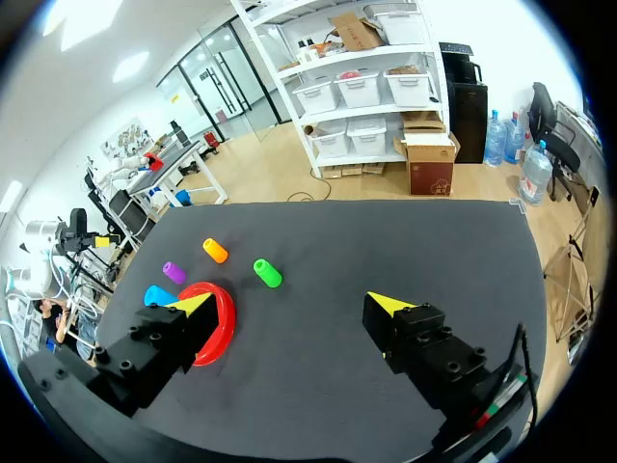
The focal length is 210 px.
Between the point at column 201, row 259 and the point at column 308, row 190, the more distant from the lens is the point at column 308, row 190.
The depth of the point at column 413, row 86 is 89 cm.
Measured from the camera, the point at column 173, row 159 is 166 cm away.
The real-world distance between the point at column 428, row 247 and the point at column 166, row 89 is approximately 578 cm.
